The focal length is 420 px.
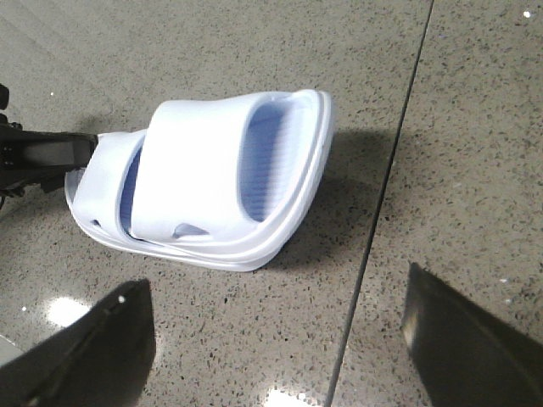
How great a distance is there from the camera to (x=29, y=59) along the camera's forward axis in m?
0.68

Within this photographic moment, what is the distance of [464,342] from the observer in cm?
8.4

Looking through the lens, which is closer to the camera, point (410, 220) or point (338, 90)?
point (410, 220)

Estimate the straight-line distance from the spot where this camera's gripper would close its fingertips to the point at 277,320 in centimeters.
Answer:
15.9

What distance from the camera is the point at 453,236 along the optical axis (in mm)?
239

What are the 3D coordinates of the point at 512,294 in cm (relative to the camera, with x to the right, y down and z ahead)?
(12.3, 5.1, 21.2)

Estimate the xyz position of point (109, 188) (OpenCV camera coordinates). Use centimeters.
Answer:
(-12.1, -0.4, 31.8)

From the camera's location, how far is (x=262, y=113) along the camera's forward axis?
0.798ft

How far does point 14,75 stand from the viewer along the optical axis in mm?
681

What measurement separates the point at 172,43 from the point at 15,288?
0.31 metres

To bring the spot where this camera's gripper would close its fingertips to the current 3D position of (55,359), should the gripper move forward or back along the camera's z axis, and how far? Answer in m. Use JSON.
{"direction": "back", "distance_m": 0.041}

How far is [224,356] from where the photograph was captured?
0.903 feet

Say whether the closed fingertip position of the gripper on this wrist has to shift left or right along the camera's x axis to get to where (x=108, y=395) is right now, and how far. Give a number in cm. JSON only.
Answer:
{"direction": "left", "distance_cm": 3.7}

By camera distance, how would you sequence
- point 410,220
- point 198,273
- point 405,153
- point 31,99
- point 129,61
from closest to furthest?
point 410,220
point 405,153
point 198,273
point 129,61
point 31,99

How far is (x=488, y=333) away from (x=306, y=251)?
0.20m

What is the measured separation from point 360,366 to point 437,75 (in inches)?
7.81

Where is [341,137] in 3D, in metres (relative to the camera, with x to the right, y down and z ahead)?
(0.053, -0.041, 0.308)

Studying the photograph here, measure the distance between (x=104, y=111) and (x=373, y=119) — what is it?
0.33 metres

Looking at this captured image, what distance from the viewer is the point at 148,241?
31.0 centimetres

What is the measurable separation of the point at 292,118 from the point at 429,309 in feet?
0.50

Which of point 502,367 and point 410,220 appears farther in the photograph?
point 410,220

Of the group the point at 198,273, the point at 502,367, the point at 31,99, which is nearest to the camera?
the point at 502,367

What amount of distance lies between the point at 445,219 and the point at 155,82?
347 millimetres

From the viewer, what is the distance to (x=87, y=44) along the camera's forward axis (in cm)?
59.7

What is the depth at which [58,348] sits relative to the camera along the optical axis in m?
0.08

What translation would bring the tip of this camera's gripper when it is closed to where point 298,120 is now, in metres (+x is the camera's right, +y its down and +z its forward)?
(0.013, -0.072, 0.111)

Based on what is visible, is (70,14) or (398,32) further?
(70,14)
